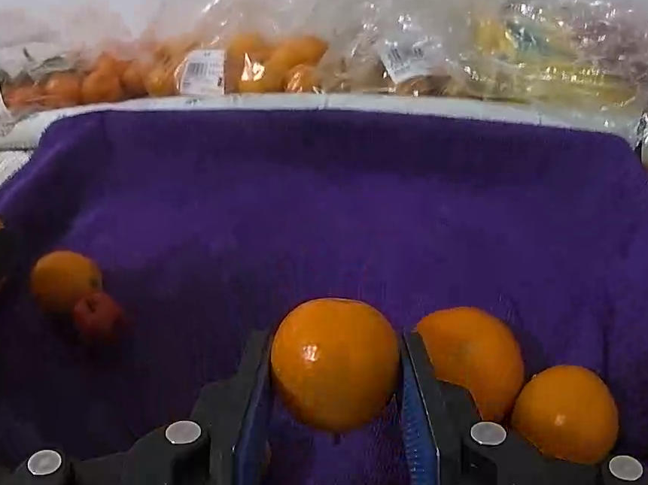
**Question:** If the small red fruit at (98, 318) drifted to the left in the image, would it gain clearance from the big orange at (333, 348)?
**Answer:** Yes.

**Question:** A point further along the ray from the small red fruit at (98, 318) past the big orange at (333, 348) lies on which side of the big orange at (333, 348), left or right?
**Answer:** Right.

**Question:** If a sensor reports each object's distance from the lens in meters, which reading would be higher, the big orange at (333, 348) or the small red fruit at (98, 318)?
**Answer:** The small red fruit.

